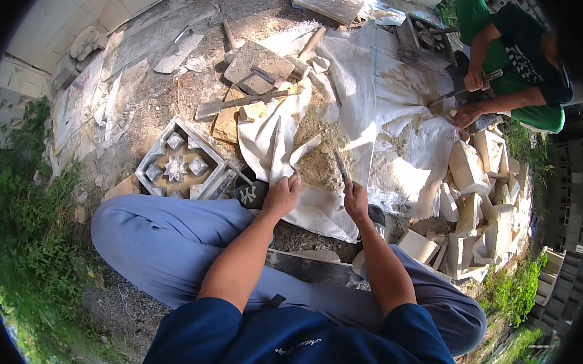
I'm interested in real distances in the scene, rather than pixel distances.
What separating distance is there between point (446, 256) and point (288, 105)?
0.899m

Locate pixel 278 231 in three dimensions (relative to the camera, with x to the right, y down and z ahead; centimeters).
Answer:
(-4.3, 16.2, 65.1)

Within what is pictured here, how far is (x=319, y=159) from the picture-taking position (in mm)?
655

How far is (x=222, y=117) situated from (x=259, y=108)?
0.418 ft

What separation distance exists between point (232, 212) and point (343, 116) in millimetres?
486

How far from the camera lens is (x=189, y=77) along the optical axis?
2.125 feet

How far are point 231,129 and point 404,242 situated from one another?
73.6 cm

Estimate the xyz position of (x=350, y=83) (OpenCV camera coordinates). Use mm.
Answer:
(209, -350, 645)

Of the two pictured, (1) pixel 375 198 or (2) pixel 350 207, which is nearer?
(2) pixel 350 207

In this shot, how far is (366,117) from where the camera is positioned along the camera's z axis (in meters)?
0.652

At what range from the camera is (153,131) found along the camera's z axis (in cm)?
64.5

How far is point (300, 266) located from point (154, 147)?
0.558 metres

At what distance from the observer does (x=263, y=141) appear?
0.619m

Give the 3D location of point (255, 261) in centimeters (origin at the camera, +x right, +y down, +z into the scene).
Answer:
(-6.8, 14.9, 36.3)

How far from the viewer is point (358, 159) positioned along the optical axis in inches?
26.51

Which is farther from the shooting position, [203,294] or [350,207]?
[350,207]

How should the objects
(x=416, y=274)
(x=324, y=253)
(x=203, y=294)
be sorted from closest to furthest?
(x=203, y=294) < (x=416, y=274) < (x=324, y=253)

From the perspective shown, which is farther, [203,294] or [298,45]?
[298,45]

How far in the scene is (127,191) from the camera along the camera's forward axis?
1.928ft

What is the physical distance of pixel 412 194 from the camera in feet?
2.205

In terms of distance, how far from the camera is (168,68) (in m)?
0.640

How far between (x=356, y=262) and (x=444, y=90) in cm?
83.5

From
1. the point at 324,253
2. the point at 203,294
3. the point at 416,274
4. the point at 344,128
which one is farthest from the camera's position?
the point at 344,128
